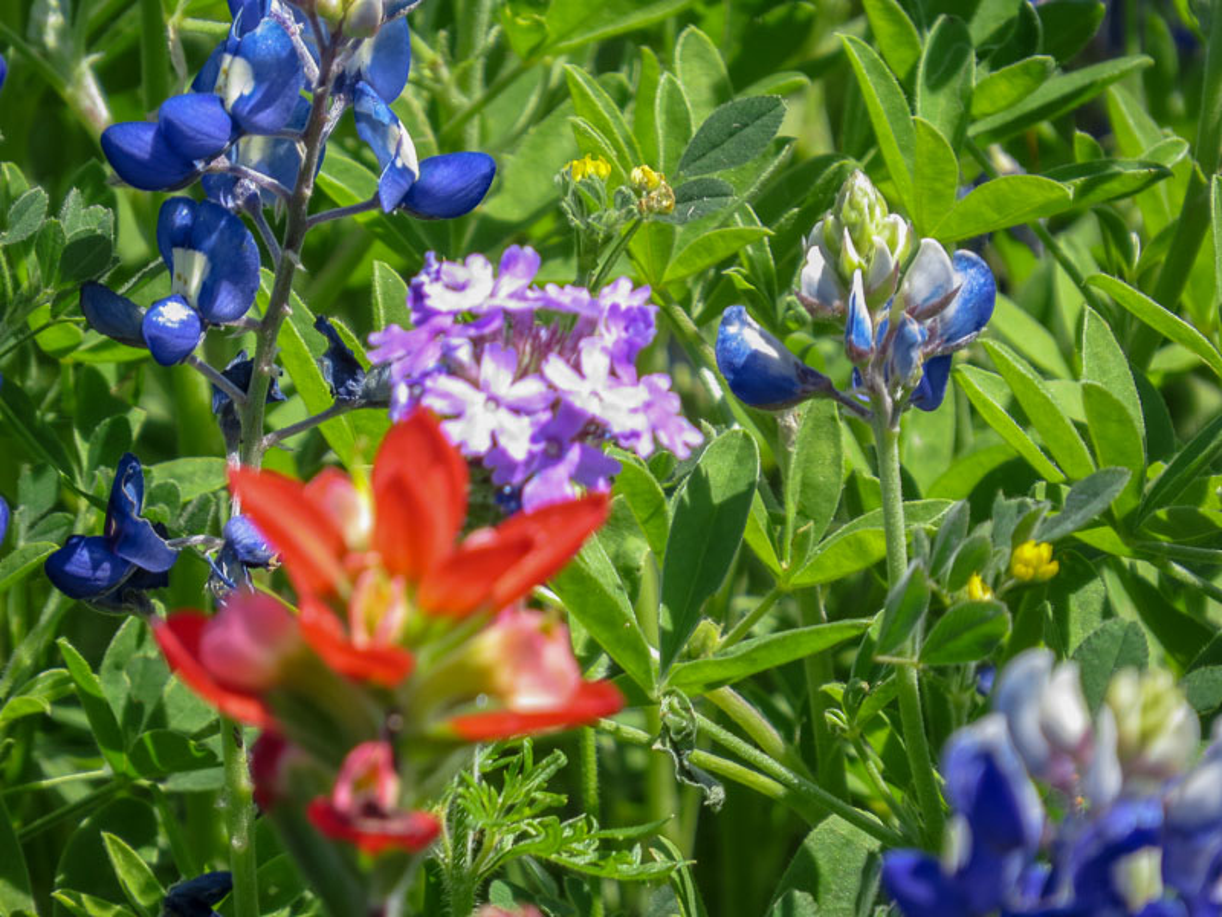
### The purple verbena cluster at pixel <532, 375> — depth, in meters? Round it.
The purple verbena cluster at pixel <532, 375> sits about 0.24 meters away.

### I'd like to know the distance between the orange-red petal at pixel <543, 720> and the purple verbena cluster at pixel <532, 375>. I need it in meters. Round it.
~0.05 meters

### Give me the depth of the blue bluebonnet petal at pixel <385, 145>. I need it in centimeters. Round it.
That's 27 centimeters.

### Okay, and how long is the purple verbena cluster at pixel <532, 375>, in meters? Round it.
Around 0.03 meters, longest side.

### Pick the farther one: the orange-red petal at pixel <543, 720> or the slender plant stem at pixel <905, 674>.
The more distant is the slender plant stem.

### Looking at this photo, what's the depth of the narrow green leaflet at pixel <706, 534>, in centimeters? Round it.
The narrow green leaflet at pixel <706, 534> sits about 29 centimeters away.

